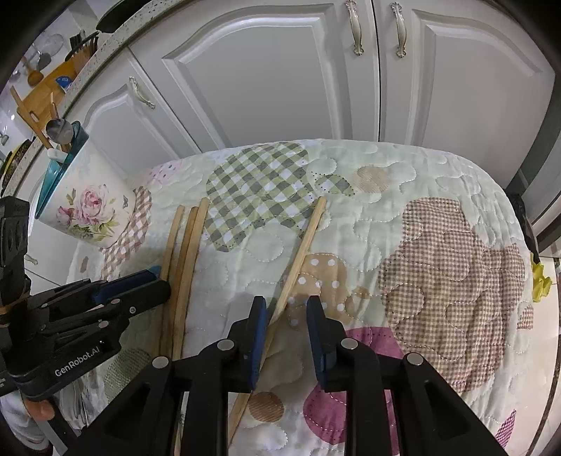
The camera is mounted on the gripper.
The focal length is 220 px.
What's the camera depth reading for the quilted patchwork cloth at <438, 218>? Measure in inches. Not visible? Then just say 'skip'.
4.7 inches.
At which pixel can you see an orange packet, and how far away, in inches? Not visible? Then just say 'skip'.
skip
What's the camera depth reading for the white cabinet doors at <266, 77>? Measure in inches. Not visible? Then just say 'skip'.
12.0 inches.
